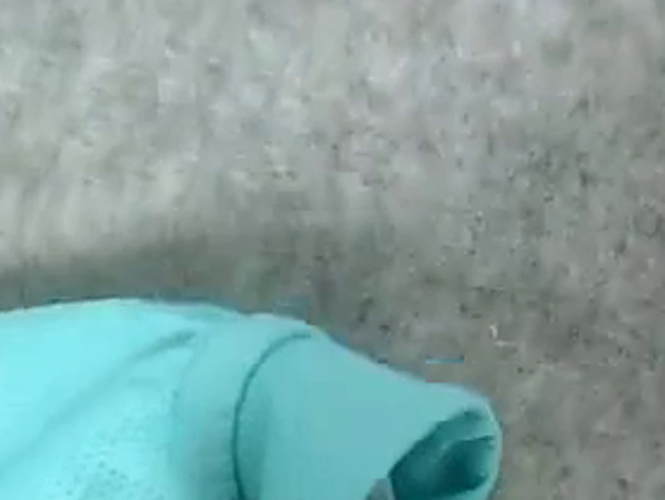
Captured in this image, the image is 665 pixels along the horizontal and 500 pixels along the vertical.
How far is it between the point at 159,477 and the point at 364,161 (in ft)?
0.201

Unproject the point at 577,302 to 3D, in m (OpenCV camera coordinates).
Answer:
(0.039, 0.008, 0.169)

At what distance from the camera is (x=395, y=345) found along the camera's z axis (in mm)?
168

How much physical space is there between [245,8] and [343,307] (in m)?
0.049

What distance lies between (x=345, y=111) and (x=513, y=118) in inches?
1.03

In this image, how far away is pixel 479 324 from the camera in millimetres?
169

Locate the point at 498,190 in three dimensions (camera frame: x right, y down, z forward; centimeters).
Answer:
(2.6, -0.9, 17.1)

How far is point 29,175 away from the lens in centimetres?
17.0

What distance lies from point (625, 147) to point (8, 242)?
0.320ft

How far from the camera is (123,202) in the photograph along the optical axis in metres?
0.170

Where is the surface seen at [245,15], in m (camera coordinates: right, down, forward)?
(-0.014, -0.036, 0.173)

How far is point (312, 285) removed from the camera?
16.9cm

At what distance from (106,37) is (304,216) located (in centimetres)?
4.1

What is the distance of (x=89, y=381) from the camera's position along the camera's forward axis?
141 mm

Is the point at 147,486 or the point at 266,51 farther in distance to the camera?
the point at 266,51

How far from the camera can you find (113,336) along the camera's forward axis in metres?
0.142

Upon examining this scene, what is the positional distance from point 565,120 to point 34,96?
0.083 metres

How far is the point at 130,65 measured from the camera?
17.2 centimetres

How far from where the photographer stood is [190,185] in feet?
0.558
